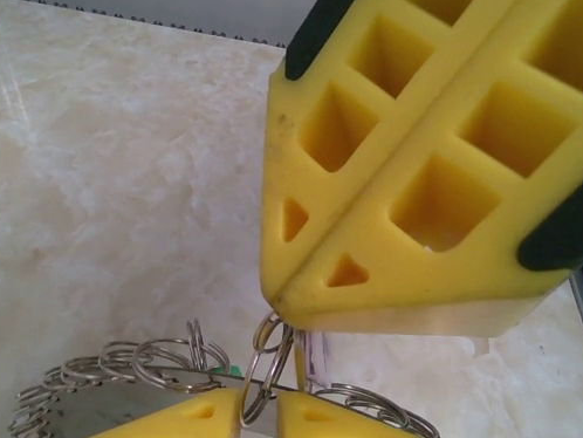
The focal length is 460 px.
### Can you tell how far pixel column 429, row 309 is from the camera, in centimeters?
6.1 centimeters.

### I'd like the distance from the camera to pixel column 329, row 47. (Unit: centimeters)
Pixel column 329, row 47 sits about 7.0 centimeters away.

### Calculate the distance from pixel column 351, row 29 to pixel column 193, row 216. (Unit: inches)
Around 11.0 inches.

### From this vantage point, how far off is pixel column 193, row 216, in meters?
About 0.334 meters.

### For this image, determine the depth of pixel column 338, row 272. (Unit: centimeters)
About 6.7 centimeters.

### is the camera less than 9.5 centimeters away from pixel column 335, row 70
Yes

